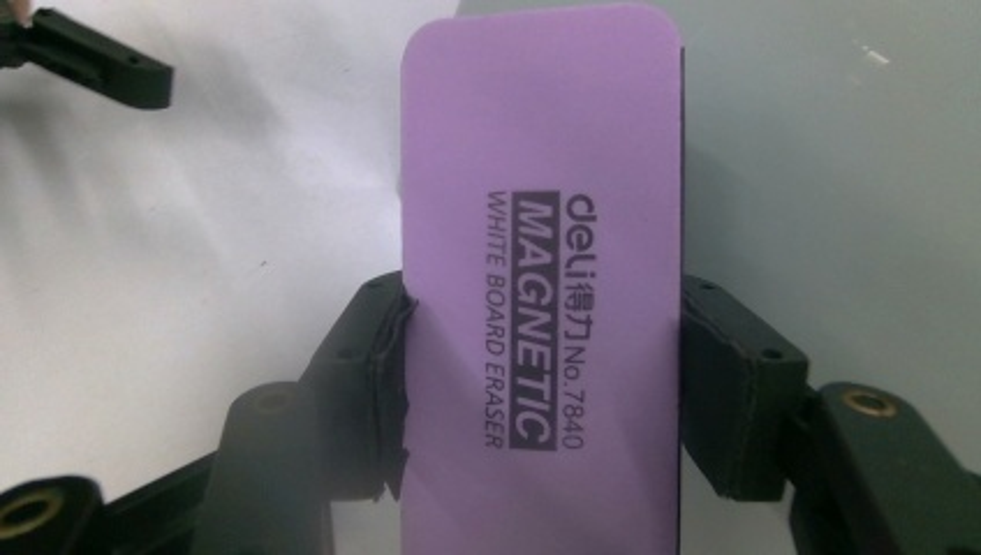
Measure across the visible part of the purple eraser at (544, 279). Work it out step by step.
Real size ≈ 4.4 cm
Opposite edges: (406, 279), (679, 279)
Size in pixels = 679 - 406 = 273 px
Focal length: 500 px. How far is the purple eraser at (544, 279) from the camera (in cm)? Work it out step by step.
Distance from the camera = focal length × real size / size in pixels = 500 × 4.4 / 273 = 8.1 cm
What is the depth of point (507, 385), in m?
0.080
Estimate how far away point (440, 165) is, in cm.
8.4
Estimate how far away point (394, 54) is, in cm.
30.9
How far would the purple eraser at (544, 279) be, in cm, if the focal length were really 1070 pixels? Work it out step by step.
Distance from the camera = focal length × real size / size in pixels = 1070 × 4.4 / 273 = 17.2 cm
